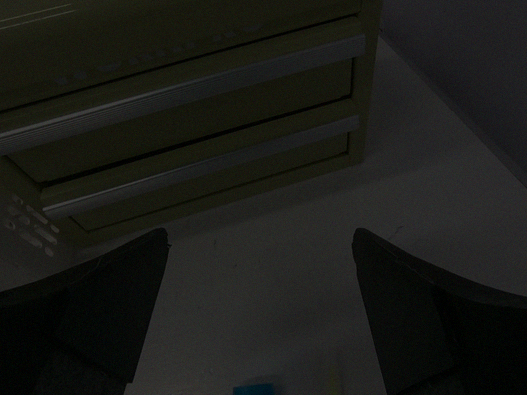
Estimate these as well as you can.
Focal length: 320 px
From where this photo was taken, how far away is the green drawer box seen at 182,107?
About 215 millimeters

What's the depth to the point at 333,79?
About 228 millimeters

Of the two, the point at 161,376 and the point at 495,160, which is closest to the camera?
The point at 161,376

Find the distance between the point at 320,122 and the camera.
About 240 millimeters

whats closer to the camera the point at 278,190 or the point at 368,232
The point at 368,232

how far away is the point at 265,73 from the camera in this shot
About 196 millimeters

